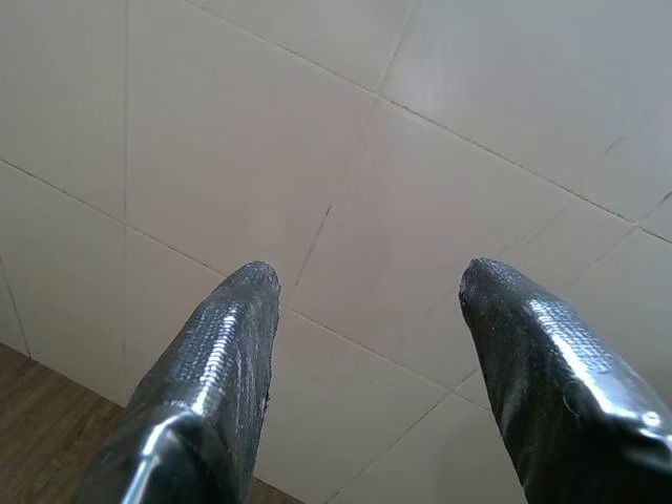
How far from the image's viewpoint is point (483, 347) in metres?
0.088

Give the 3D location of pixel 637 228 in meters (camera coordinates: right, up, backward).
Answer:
(0.203, 0.012, -0.285)

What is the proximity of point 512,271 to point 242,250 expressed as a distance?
35.4 cm

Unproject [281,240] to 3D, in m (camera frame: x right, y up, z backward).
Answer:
(-0.050, 0.006, -0.394)

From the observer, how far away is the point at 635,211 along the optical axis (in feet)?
0.916

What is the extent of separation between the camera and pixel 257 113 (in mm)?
328

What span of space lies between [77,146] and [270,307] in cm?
41.6

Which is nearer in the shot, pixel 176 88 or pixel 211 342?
pixel 211 342

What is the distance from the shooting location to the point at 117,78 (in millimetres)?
352

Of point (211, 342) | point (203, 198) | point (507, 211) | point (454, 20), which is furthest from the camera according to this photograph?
point (203, 198)

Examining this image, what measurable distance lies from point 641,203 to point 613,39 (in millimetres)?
107

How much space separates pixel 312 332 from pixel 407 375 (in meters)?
0.109

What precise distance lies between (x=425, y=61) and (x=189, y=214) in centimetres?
26.2

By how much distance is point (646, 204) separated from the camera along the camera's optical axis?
27.5 cm

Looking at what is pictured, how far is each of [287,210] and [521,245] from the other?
19.1 centimetres

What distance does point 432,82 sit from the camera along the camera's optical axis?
0.274 metres

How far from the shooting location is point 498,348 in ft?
0.259

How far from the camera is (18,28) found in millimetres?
355

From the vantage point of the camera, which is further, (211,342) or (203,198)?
(203,198)

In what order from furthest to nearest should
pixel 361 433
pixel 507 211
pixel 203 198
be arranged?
pixel 361 433
pixel 203 198
pixel 507 211

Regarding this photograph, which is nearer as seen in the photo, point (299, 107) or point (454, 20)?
point (454, 20)

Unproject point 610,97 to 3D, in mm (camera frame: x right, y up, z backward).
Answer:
(160, 87, -247)

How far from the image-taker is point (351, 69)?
28.6 centimetres
